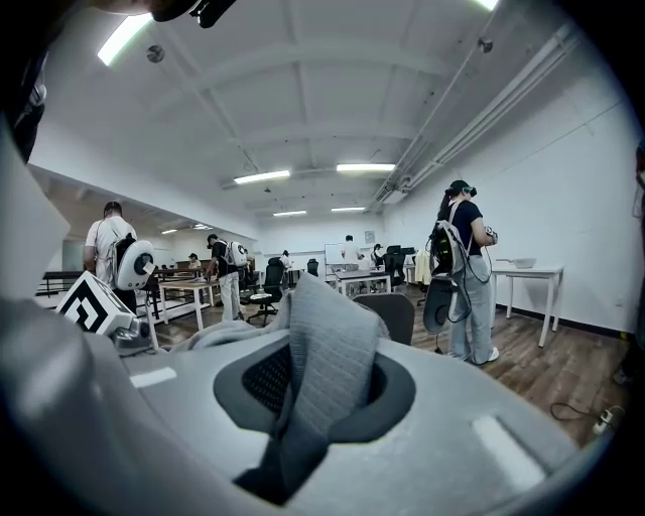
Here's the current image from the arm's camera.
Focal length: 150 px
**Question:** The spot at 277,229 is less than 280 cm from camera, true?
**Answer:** No.

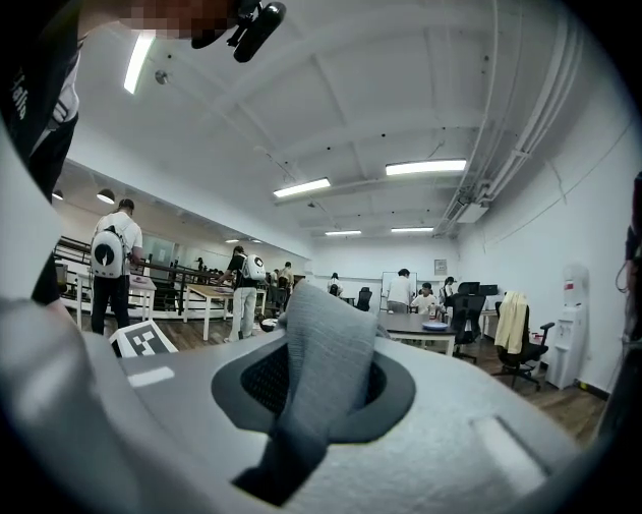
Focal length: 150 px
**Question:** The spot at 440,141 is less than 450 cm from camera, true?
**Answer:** Yes.

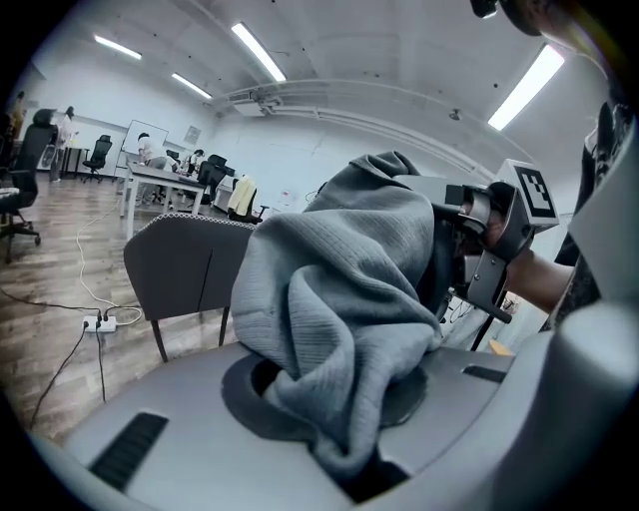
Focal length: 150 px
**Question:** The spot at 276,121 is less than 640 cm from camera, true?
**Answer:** Yes.

